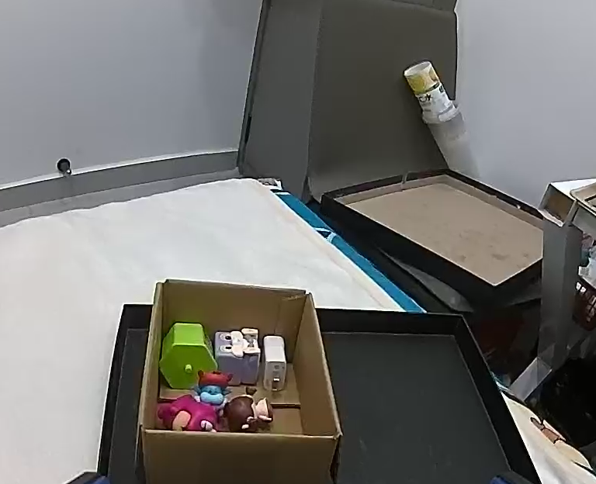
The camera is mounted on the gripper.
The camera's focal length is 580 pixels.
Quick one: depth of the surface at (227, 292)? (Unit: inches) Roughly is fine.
Close to 23 in.
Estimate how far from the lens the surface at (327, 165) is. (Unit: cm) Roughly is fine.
The surface at (327, 165) sits about 111 cm away.
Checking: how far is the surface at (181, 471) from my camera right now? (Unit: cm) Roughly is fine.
I'd say 41 cm.
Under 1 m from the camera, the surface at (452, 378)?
yep
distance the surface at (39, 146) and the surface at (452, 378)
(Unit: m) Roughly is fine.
Around 1.49 m, point to point.
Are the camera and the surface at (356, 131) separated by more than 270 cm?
nope
